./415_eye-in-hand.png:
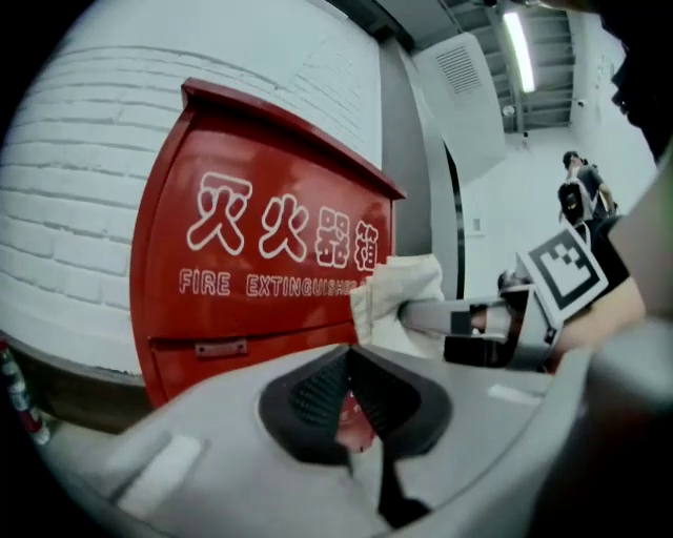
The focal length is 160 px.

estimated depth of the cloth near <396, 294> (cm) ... 15.5
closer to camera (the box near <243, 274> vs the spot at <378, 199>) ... box near <243, 274>
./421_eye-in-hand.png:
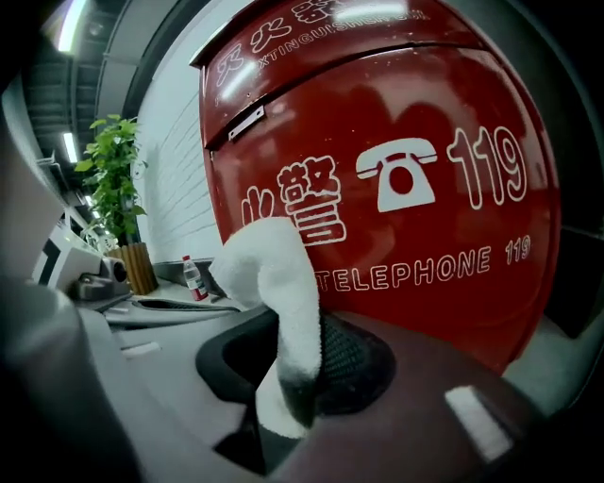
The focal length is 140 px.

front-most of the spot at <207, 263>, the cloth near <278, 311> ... cloth near <278, 311>
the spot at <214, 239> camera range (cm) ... 55.7
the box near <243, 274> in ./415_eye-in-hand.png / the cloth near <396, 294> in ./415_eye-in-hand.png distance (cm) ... 14.5
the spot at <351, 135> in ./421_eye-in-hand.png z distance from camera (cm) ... 7.6
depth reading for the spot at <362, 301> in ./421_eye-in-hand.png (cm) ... 9.1
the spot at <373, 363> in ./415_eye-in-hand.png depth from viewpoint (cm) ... 8.2
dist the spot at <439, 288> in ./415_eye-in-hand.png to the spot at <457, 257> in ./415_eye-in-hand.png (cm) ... 65.8
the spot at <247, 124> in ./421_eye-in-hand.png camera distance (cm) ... 10.6
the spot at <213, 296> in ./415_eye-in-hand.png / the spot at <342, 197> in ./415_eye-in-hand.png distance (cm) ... 18.3
